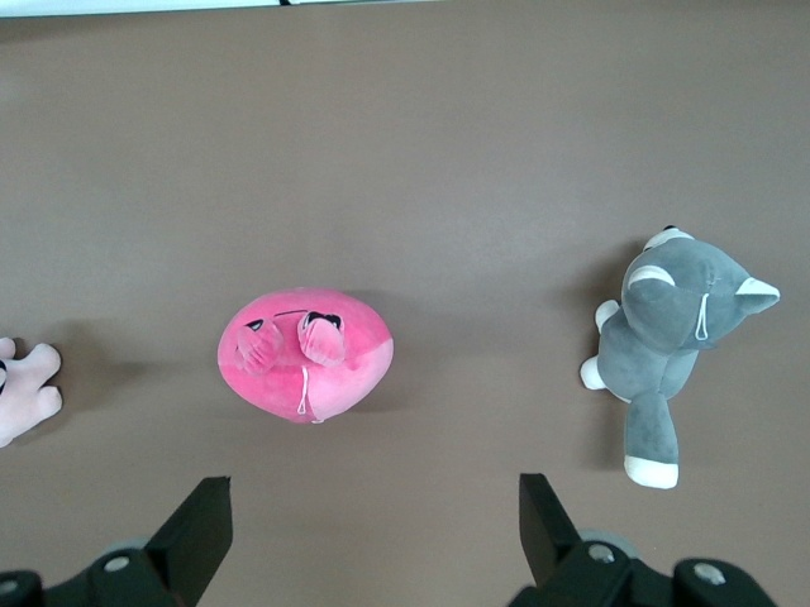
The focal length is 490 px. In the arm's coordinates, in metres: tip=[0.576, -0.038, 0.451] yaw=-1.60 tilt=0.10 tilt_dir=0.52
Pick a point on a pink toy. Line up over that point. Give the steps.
Pink toy: pixel (301, 353)
Going straight down, the gripper lands at: (415, 341)
Offset right in the picture: about -0.103 m
Offset up in the picture: about 0.006 m, ignoring height (the point only appears below the landing spot because of the viewpoint)
Picture right, in the arm's axes = (cos(yaw), sin(yaw)) = (cos(-1.60), sin(-1.60)) = (-0.029, -1.000)
Picture up, in the arm's axes = (-sin(yaw), cos(yaw)) = (1.000, -0.029)
Move = offset right * picture right + offset up * picture up = -0.103 * (-0.029, -1.000) + 0.006 * (1.000, -0.029) = (0.009, 0.103) m
Target = tip + move = (0.576, -0.038) + (0.009, 0.103) = (0.585, 0.065) m
Length of the move = sqrt(0.009^2 + 0.103^2) = 0.103 m
Lined up before the move (within 0.02 m)? 0.103 >= 0.02, so no
